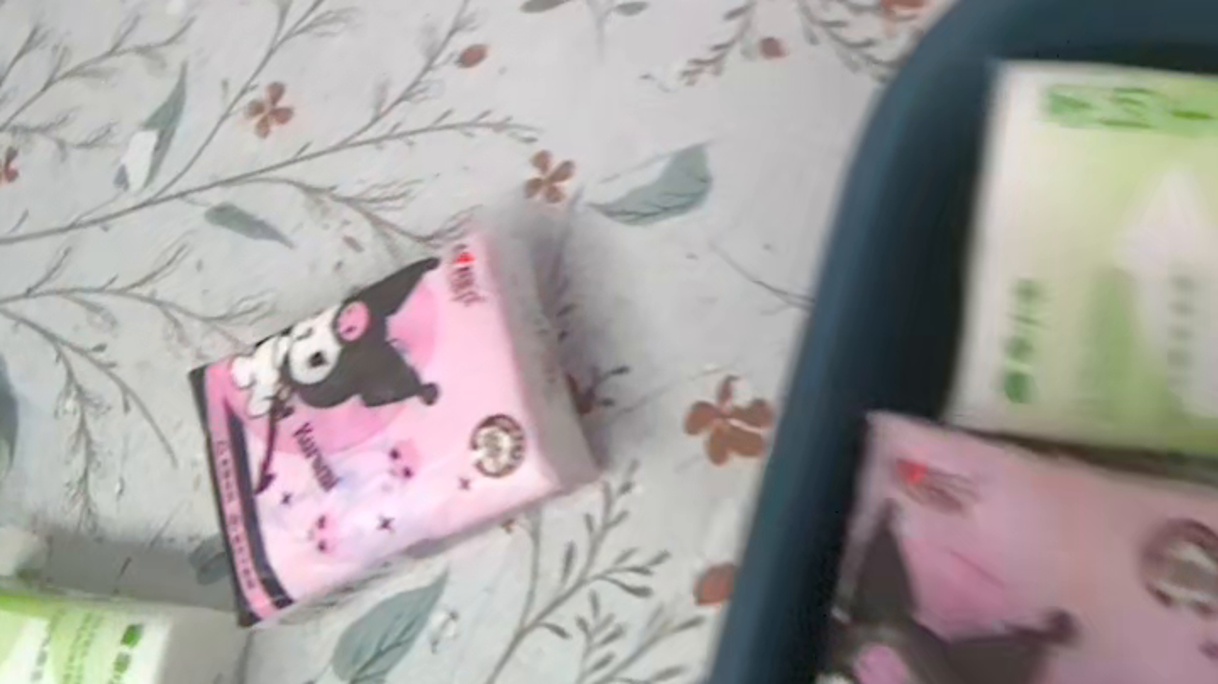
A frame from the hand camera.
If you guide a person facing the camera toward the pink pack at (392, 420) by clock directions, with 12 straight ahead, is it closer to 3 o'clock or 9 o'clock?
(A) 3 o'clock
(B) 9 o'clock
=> A
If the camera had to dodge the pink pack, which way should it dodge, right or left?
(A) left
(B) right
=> B
